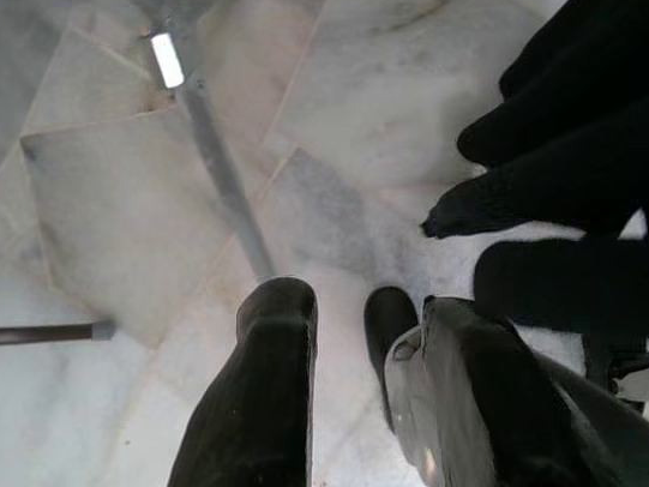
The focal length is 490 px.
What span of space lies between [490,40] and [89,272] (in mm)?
611

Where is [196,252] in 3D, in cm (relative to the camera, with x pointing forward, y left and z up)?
(64.5, 16.9, -1.3)

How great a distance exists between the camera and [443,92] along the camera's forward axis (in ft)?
2.10

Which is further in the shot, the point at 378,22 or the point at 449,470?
the point at 378,22

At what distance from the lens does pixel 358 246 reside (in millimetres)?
636

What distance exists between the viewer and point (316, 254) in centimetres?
63.8

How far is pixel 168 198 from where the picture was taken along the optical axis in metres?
0.65

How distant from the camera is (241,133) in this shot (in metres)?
0.65

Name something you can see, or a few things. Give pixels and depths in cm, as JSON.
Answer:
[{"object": "marble floor", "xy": [119, 185], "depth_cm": 65.3}]

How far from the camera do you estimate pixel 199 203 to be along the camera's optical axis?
0.65m

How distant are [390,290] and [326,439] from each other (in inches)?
8.28

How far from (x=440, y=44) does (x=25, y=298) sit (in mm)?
648

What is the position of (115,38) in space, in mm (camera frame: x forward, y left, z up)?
(657, 278, 273)

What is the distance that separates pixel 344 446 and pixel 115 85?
0.56 meters

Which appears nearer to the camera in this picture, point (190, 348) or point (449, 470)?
point (449, 470)

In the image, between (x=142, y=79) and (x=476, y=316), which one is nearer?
(x=476, y=316)

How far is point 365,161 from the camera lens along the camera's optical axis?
0.64 meters

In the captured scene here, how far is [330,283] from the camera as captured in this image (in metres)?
0.64
